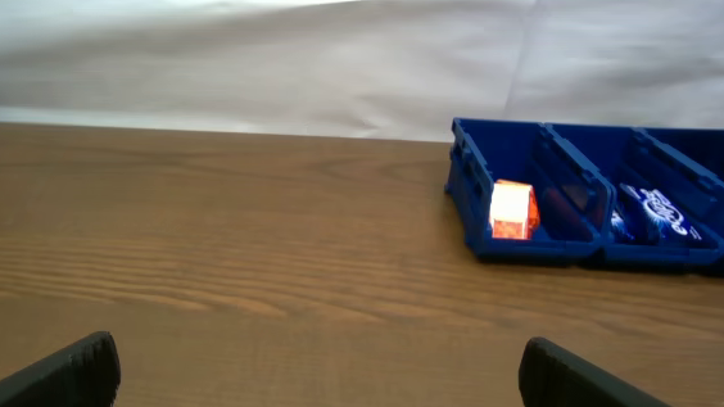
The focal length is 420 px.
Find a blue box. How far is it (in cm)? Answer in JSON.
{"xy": [515, 150], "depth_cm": 46.7}
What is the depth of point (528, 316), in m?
0.324
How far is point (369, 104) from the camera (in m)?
0.582
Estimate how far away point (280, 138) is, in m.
0.618
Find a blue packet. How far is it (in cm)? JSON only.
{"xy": [657, 224], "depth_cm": 35.8}
